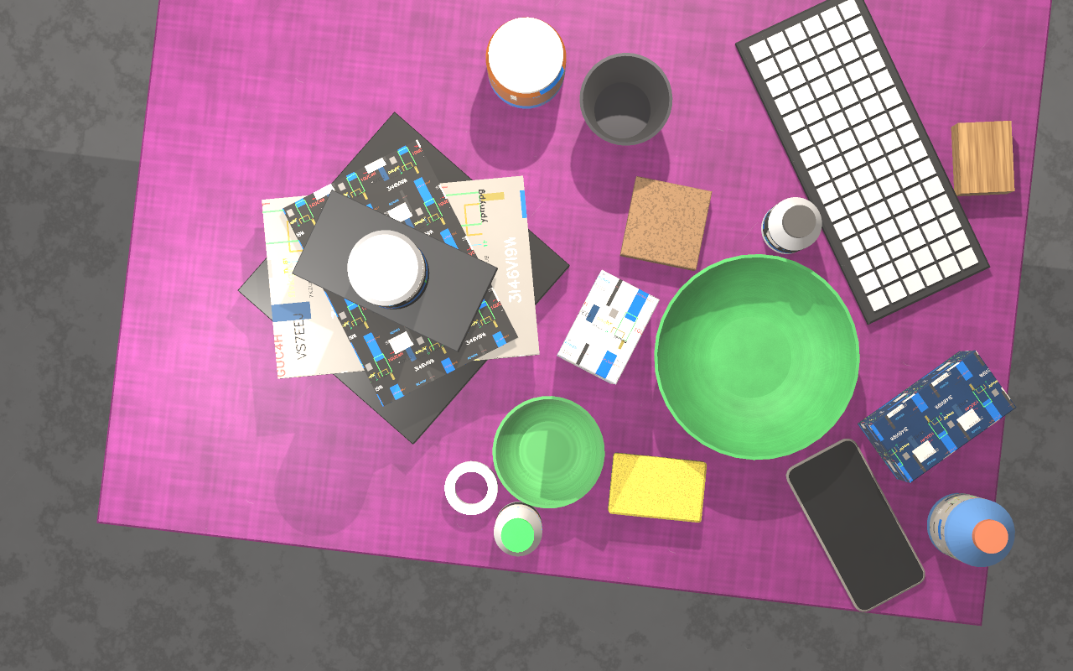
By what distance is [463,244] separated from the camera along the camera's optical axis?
208.4 cm

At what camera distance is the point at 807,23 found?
2147mm

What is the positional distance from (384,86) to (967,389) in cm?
62.9

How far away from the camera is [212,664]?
2.959 meters

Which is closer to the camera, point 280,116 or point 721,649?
point 280,116

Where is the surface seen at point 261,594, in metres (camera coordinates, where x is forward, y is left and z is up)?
(2.960, 0.366, -0.344)

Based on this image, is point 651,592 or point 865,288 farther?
point 651,592

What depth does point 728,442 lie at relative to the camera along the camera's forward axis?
2120 millimetres

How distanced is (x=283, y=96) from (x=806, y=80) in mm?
506

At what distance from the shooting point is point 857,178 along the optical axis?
2.145m

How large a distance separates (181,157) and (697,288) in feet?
1.693

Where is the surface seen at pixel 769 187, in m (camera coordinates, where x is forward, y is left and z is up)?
(2.162, -0.227, 0.144)

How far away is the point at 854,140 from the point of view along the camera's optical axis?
2145 mm

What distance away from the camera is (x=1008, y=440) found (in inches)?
116.67

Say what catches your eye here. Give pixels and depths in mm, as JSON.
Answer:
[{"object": "phone", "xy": [855, 525], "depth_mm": 2148}]

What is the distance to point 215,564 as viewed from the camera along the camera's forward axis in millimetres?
2961

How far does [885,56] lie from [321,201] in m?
0.561
